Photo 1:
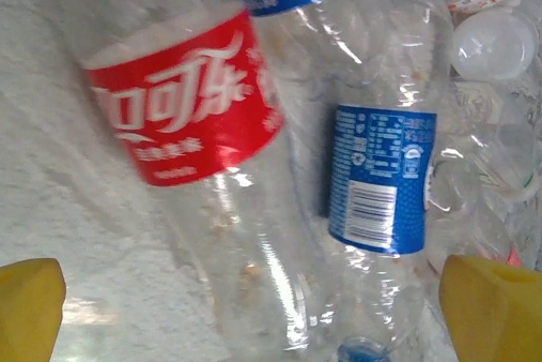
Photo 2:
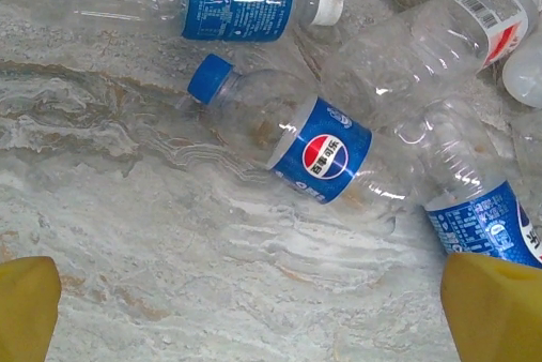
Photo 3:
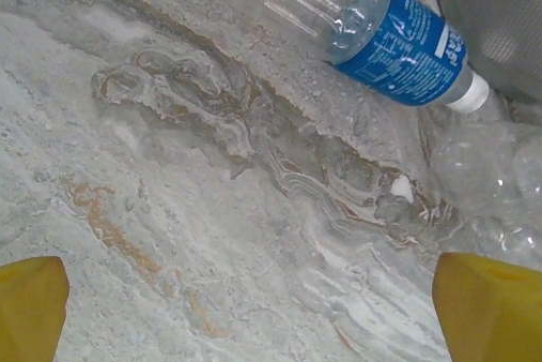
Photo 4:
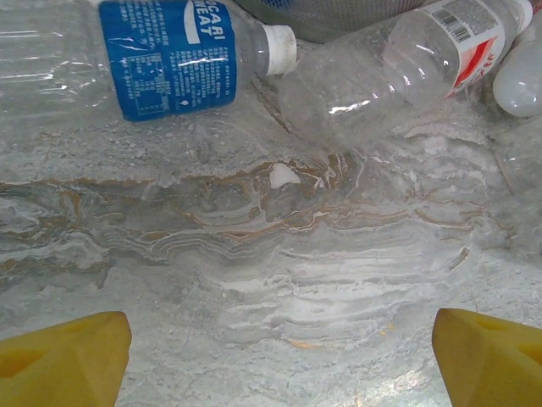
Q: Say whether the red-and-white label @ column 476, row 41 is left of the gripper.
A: no
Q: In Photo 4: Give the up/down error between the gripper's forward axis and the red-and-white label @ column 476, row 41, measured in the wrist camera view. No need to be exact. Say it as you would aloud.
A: up: seventy-five millimetres
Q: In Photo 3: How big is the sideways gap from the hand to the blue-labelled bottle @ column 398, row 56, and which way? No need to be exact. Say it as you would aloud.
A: right: ninety-two millimetres
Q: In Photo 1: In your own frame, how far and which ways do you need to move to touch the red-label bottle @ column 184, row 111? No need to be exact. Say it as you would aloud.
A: left: twenty millimetres, then up: eighteen millimetres, then forward: fifty millimetres
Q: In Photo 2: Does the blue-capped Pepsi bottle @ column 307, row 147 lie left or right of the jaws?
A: right
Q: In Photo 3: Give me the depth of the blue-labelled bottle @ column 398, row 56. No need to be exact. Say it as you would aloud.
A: two hundred fifty-eight millimetres
